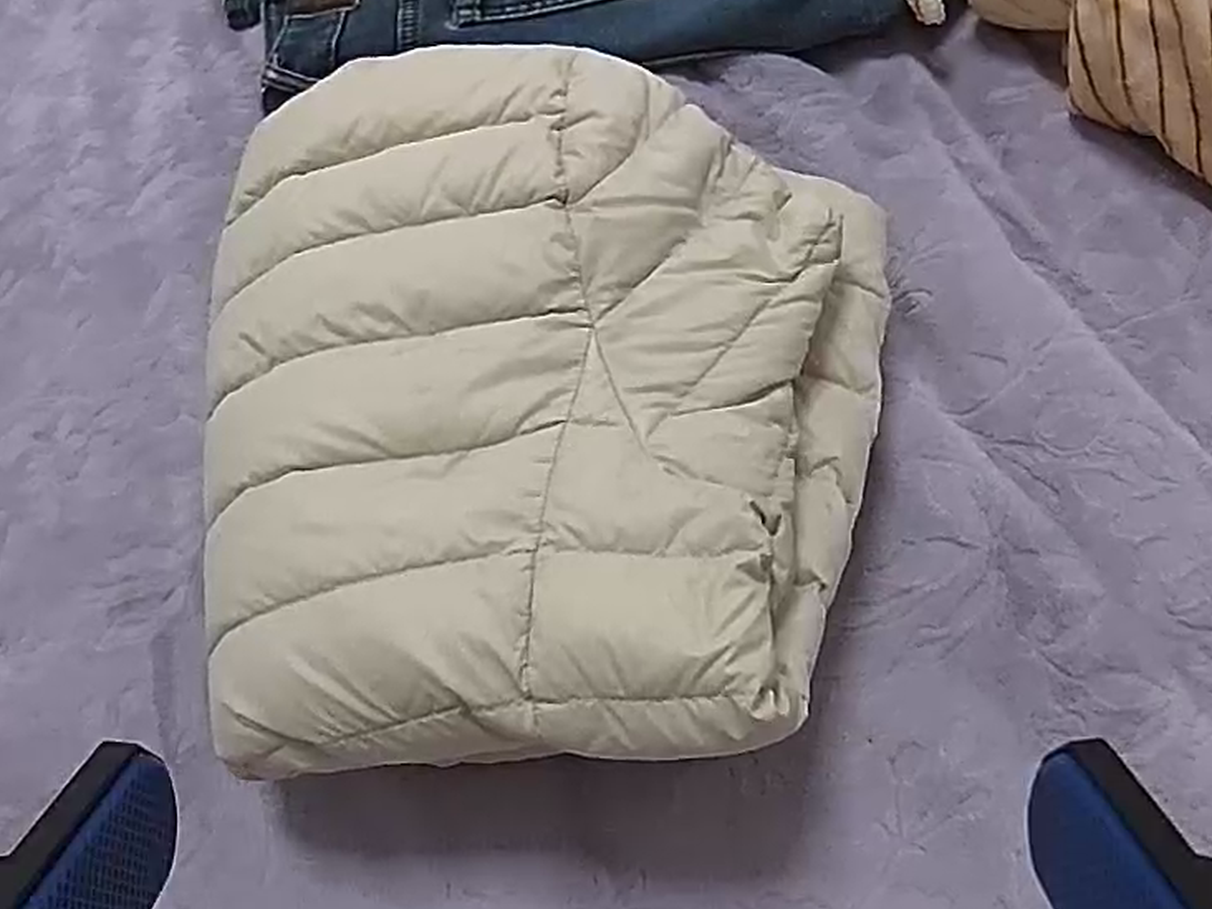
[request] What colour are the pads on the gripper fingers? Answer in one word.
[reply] Blue
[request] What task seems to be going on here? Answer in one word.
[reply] Folding
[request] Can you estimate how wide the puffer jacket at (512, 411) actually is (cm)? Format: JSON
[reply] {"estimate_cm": 25.1}
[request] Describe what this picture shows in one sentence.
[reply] A folded cream puffer jacket lies on a soft purple-grey blanket between two blue gripper fingers, with dark blue jeans and a striped tan item behind it.
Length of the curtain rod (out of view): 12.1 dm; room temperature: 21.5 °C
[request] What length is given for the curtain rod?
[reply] 12.1 dm
